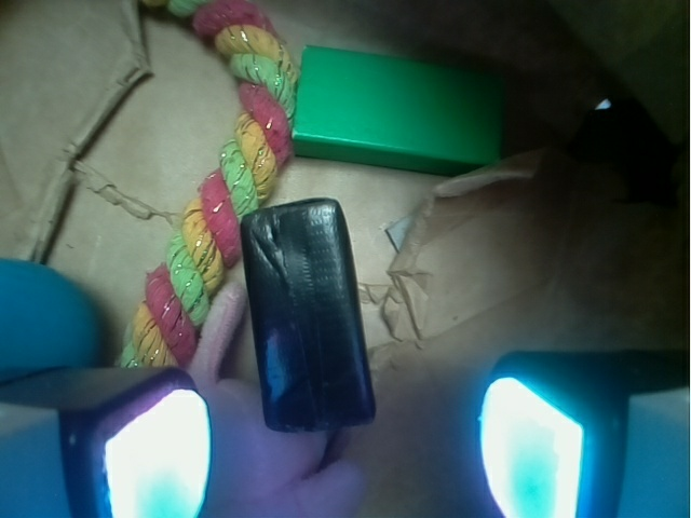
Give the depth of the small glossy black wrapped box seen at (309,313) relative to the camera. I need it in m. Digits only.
0.069
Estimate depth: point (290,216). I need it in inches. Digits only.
2.7
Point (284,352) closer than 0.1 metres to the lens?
Yes.
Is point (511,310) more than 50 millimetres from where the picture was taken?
Yes.
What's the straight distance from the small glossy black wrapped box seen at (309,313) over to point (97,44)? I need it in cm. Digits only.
10.8
